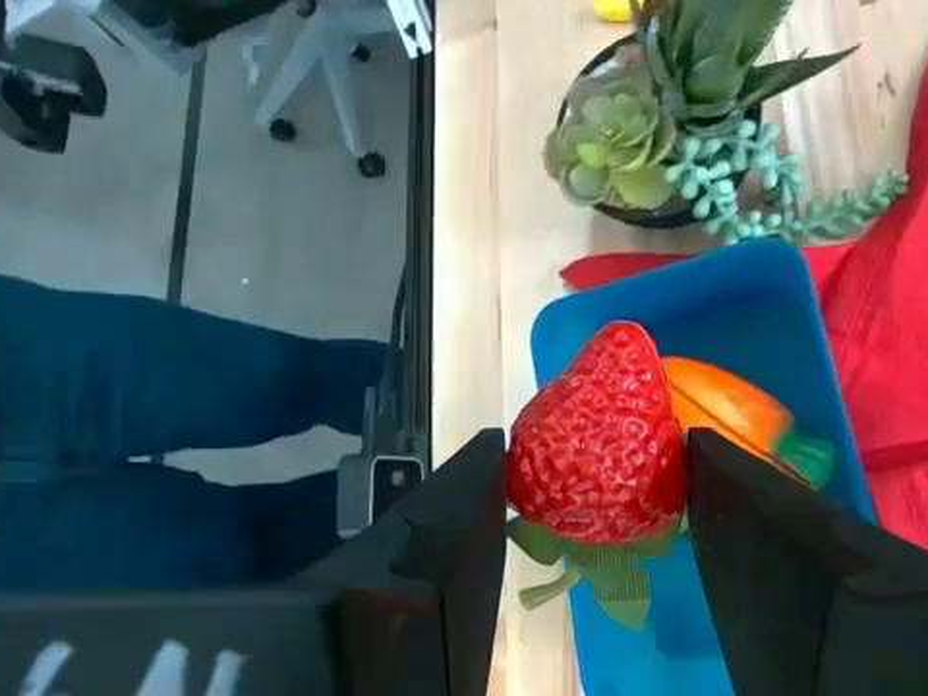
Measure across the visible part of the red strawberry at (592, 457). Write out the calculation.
True size ≈ 2.8 cm
Edge pixels: (568, 369), (616, 544)
Size in pixels = √((616 - 568)² + (544 - 369)²) = 181 px
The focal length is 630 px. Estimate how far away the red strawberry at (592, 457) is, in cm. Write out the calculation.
Distance = focal length × true size / size in pixels = 630 × 2.8 / 181 = 9.7 cm
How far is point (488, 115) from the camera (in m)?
0.425
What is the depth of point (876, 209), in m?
0.304
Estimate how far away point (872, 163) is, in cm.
31.4
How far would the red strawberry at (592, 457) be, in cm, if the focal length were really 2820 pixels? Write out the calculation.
Distance = focal length × true size / size in pixels = 2820 × 2.8 / 181 = 43.6 cm
